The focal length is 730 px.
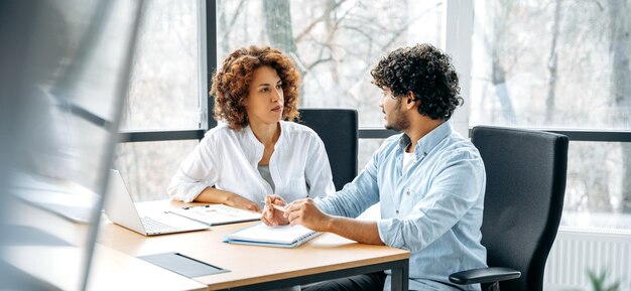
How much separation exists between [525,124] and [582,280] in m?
0.85

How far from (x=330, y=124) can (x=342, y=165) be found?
18 centimetres

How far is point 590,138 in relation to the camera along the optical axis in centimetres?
370

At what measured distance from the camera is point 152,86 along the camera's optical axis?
12.2ft

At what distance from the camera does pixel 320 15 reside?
394 centimetres

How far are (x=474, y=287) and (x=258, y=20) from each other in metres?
2.23

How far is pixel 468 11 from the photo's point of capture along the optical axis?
12.3 ft

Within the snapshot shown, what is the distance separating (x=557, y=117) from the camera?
3.78 meters

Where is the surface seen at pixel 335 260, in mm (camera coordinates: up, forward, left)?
(-280, 1774, -48)

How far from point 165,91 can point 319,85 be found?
2.71 ft

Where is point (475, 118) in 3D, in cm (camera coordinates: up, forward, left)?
(15, 391, -86)

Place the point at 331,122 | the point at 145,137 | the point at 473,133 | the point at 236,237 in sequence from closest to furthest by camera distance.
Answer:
the point at 236,237 → the point at 473,133 → the point at 331,122 → the point at 145,137

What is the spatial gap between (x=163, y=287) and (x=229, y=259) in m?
0.29

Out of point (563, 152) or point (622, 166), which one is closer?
point (563, 152)

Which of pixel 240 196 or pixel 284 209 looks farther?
pixel 240 196

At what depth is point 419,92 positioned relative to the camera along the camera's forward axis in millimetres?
2229

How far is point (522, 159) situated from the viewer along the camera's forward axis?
85.7 inches

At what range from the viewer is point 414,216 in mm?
1958

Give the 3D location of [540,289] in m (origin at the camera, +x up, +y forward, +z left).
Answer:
(-0.42, 2.12, -0.66)

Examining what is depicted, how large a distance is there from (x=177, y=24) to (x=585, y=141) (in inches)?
85.6

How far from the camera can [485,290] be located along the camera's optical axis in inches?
81.6

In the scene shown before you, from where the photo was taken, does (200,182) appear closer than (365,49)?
Yes

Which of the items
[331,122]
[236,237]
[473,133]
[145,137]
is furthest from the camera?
[145,137]
